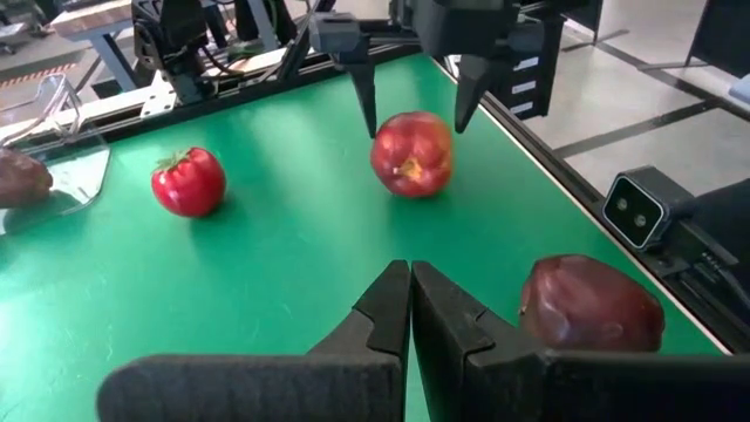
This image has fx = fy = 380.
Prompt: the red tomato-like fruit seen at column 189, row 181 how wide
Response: Just about 6.7 cm.

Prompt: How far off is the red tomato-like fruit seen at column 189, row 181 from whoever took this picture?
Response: The camera is 36.3 cm from the red tomato-like fruit seen at column 189, row 181.

